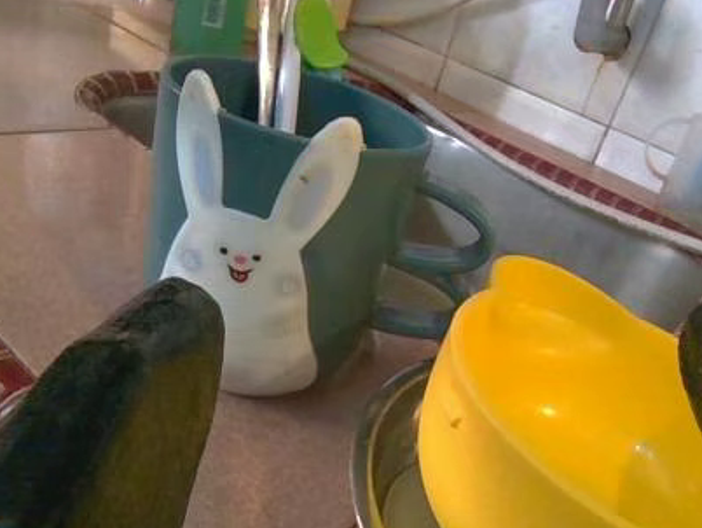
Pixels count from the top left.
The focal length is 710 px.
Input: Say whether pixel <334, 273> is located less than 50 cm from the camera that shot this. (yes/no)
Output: Yes
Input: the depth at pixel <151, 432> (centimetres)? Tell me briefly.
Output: 7.2 cm.
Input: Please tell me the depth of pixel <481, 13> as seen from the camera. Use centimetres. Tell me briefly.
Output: I'd say 69.3 cm.
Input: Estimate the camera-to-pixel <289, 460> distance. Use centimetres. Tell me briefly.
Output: Depth: 21.1 cm.
